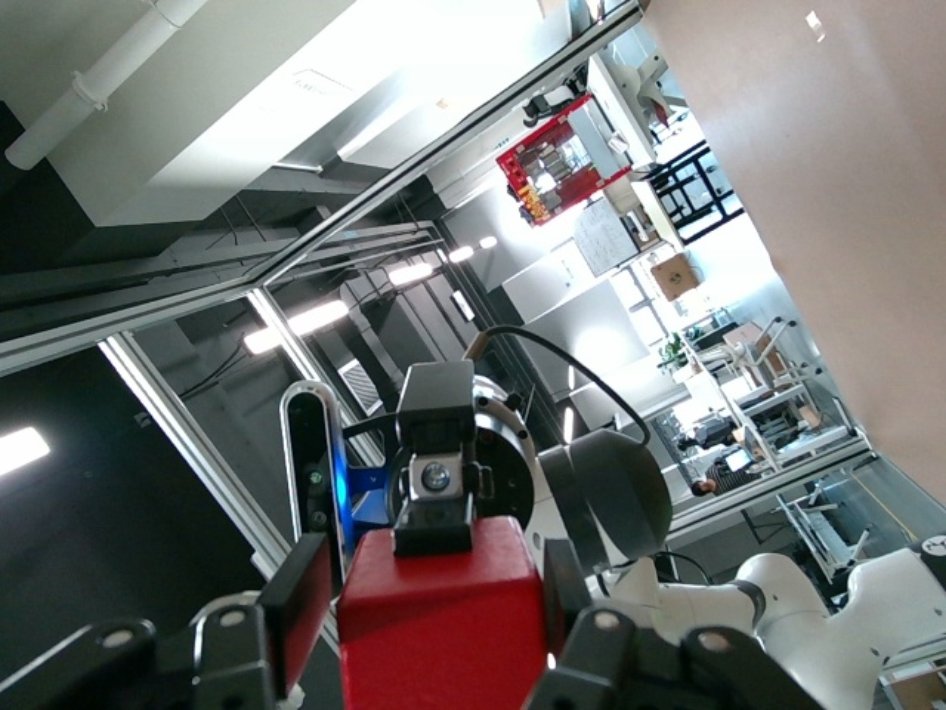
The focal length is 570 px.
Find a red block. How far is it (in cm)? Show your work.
Position in the image: (441, 632)
Edges: (338, 625), (542, 610)
Size in the image = √((542 − 338)² + (625 − 610)²) = 205 px
Actual size ≈ 4.8 cm
Distance = focal length × actual size / size in the image = 570 × 4.8 / 205 = 13.3 cm
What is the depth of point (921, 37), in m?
0.492
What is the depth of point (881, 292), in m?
0.857
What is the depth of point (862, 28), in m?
0.562
